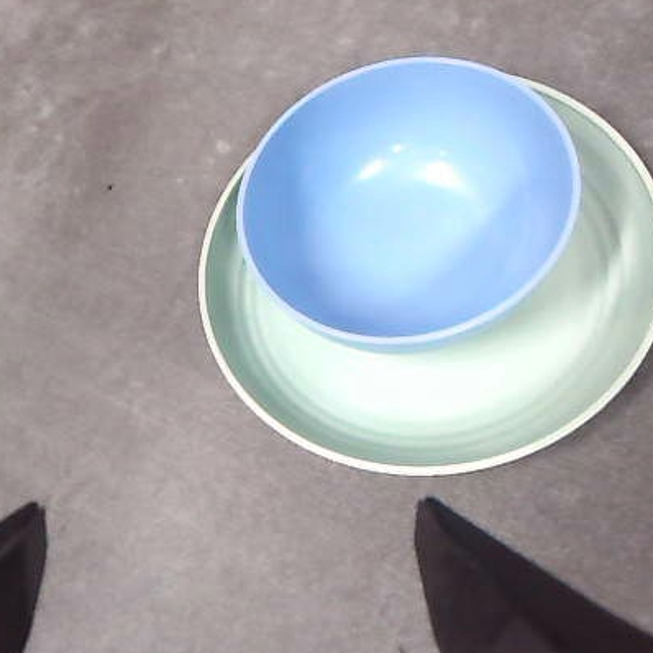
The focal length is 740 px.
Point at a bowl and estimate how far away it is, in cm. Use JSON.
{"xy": [407, 202], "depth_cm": 36.4}
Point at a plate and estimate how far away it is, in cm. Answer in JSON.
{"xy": [478, 389], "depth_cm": 31.8}
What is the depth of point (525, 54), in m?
0.383
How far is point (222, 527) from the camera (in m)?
0.328
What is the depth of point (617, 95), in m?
0.360
